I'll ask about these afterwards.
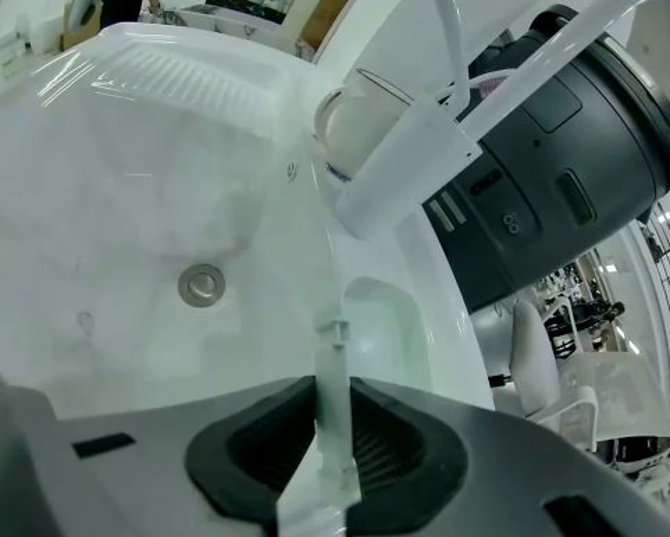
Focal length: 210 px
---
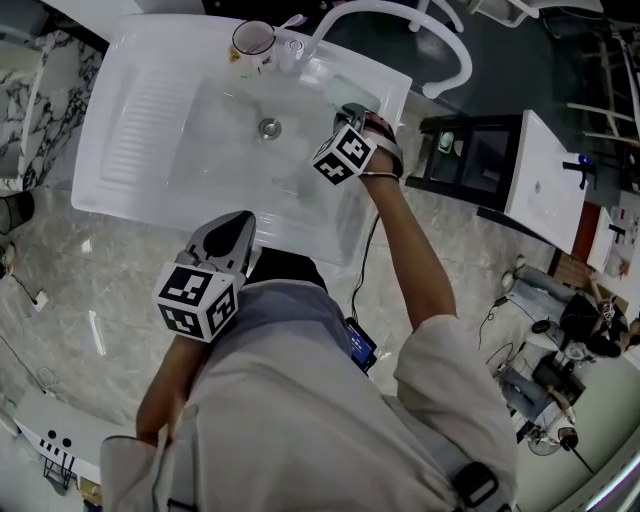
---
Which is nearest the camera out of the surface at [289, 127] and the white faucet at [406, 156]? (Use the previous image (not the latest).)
white faucet at [406, 156]
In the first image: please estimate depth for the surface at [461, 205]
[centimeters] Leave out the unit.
48.4
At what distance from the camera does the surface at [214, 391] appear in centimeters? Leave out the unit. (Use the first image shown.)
19.0
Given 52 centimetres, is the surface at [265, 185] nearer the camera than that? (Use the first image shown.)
yes
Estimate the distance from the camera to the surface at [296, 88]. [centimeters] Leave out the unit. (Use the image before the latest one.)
29.6
